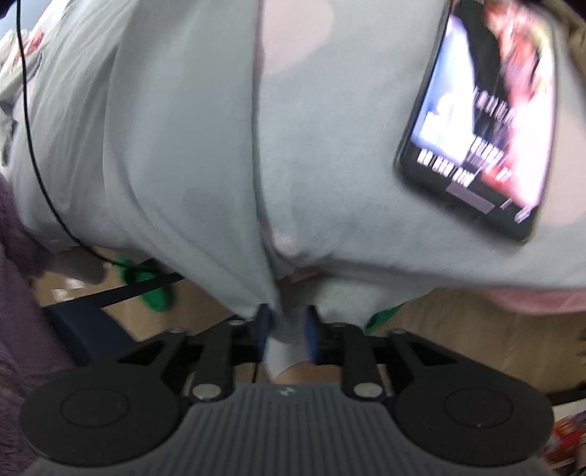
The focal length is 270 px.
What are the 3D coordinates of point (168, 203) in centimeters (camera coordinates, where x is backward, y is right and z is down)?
(-14.6, -7.1, -2.6)

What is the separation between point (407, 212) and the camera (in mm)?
116

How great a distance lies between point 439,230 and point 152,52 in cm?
22.0

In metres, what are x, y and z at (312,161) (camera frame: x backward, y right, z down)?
(-0.126, 0.010, -0.041)

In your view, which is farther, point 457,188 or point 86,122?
point 86,122

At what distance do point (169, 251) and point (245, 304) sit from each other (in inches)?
2.24

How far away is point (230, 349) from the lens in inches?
3.18

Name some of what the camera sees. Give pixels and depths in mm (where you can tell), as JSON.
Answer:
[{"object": "black cable", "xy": [35, 165]}, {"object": "green slipper", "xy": [155, 294]}, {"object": "lit phone", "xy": [476, 121], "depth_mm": 98}]

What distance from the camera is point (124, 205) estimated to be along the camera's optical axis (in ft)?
0.510

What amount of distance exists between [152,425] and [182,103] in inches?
6.32

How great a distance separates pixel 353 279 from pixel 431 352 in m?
0.083

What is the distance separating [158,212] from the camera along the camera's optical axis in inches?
5.87

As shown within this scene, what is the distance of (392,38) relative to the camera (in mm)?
111

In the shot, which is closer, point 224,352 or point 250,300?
point 224,352

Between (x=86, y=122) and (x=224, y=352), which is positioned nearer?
(x=224, y=352)

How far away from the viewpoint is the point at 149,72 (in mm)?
146

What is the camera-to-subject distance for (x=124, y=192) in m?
0.154

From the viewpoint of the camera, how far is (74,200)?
0.181m
